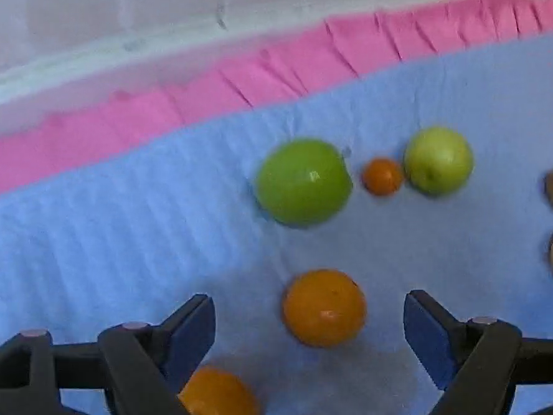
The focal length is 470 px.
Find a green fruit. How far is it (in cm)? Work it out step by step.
Location: (302, 182)
Edge pixels: (260, 204), (344, 162)
Span in pixels = sqrt((344 - 260)^2 + (204 - 162)^2) = 94 px
Real span ≈ 5.2 cm
Distance from the camera = focal length * real span / span in pixels = 470 * 5.2 / 94 = 26.0 cm
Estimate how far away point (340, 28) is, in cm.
38.7
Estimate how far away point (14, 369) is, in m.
0.08
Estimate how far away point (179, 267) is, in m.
0.24
